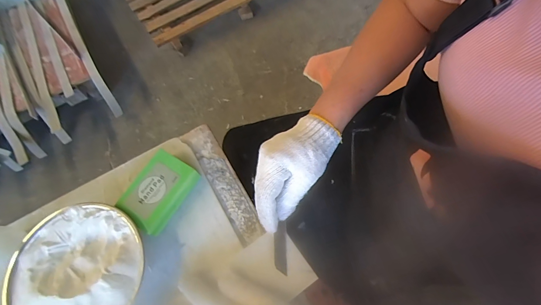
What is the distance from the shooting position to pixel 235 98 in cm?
146.2

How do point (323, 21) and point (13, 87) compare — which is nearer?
point (13, 87)

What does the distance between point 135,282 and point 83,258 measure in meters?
0.07

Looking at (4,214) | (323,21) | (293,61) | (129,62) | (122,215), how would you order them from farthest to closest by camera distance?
(323,21) > (293,61) > (129,62) > (4,214) > (122,215)

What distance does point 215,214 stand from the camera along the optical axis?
1.226 feet

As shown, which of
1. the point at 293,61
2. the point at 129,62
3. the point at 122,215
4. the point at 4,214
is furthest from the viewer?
the point at 293,61

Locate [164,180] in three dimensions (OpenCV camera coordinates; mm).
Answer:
(-131, 35, 355)

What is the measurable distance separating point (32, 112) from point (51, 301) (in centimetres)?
115.9

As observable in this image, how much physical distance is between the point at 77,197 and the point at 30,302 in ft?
0.41

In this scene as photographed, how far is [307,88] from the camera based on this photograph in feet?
4.96

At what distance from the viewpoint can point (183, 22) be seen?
1.49 metres

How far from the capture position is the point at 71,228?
1.080 ft

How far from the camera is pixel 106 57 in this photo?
1.36 meters

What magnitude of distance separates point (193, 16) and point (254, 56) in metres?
0.38

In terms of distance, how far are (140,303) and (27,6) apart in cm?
148.7

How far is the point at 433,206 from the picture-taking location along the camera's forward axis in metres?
0.24

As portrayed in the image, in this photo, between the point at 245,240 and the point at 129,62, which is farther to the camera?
the point at 129,62

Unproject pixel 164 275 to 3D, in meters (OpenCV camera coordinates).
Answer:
(-0.126, 0.146, 0.342)

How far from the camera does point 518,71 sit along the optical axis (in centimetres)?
19.3

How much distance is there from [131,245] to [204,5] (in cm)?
161.3

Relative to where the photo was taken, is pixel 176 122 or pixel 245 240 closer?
pixel 245 240

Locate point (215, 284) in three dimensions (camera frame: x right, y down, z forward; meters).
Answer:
(-0.060, 0.145, 0.317)

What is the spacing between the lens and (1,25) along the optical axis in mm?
1182
